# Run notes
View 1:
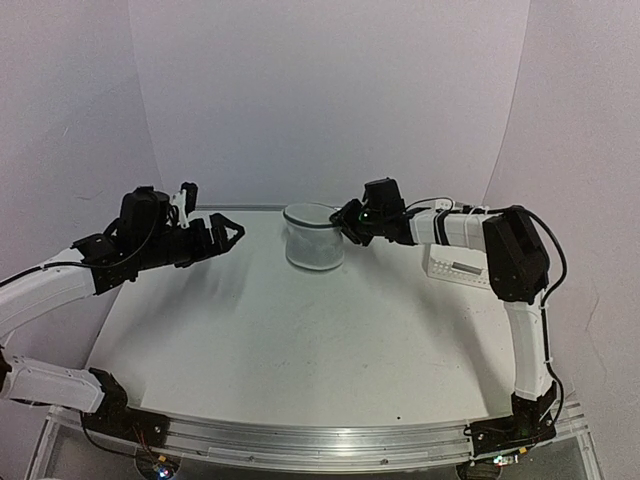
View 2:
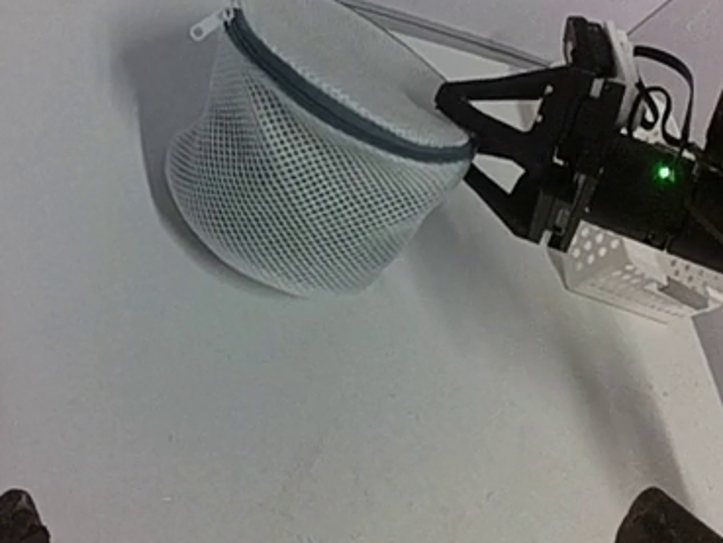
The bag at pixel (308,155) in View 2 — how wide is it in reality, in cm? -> 15
